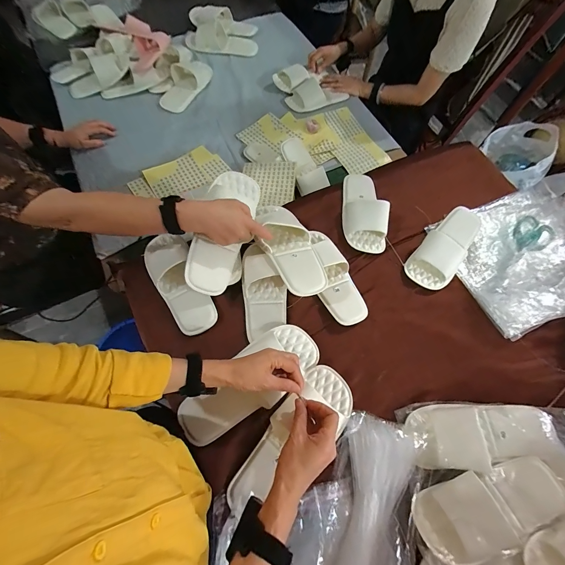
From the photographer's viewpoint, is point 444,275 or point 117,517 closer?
point 117,517

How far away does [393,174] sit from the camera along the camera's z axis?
76.5 centimetres

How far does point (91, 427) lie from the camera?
289mm

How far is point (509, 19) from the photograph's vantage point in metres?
0.986

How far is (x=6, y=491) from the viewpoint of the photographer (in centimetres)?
18.5

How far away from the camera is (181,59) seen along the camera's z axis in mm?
954

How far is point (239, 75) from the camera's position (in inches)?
40.21

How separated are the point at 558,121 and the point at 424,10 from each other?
58.5 cm

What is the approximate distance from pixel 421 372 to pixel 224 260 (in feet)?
1.487

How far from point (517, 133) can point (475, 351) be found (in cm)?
94.3

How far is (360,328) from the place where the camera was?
23.39 inches

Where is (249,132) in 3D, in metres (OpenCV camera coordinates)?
(-0.108, -0.483, 0.920)

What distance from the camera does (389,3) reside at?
0.968 metres

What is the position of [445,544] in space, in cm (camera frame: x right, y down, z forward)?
(24.1, 38.8, 42.3)

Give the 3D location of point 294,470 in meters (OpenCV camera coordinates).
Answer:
(0.015, 0.244, 0.371)

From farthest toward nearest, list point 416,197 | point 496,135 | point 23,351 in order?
1. point 496,135
2. point 416,197
3. point 23,351

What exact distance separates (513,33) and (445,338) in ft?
3.900

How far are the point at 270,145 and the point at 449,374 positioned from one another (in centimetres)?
79.6

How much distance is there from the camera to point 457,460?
0.469 meters

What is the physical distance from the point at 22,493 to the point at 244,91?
3.784 feet

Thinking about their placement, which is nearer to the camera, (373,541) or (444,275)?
(373,541)

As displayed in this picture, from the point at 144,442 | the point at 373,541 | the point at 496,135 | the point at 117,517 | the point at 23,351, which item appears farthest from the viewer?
the point at 496,135
